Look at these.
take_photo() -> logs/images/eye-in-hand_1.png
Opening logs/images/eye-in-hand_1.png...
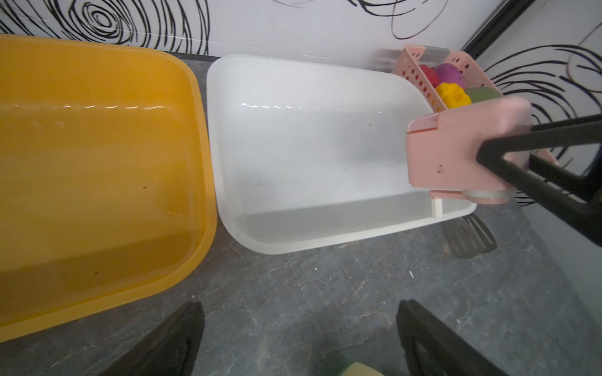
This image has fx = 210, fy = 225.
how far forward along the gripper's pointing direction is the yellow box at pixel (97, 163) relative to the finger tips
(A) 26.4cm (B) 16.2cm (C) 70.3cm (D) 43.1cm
(B)
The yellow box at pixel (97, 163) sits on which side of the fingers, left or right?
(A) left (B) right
(A)
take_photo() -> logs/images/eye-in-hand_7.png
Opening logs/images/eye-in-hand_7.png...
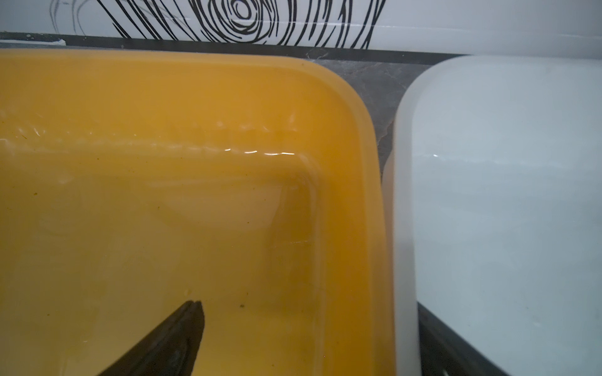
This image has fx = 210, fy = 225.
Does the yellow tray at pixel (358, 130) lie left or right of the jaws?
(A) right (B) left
(A)
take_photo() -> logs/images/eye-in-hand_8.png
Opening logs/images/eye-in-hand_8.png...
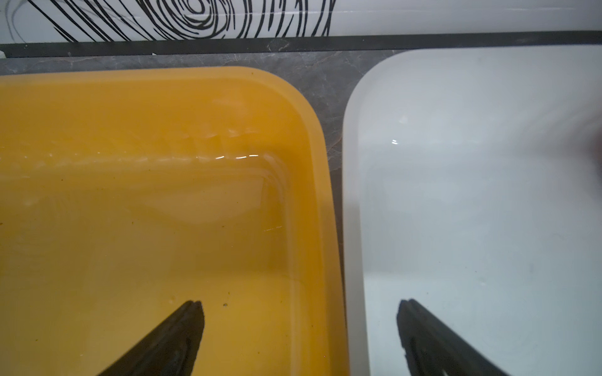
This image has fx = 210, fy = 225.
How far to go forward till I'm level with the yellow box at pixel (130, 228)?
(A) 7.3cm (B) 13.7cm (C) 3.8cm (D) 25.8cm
(A)
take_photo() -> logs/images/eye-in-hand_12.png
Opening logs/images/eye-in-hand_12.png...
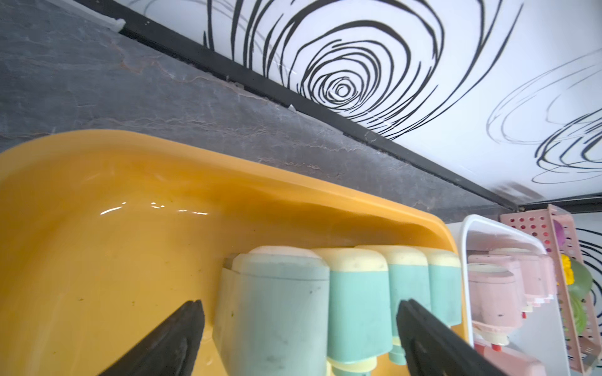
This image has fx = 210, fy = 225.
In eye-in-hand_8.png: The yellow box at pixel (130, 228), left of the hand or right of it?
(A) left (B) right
(A)
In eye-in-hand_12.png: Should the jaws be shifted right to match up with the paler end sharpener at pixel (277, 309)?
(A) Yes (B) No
(B)
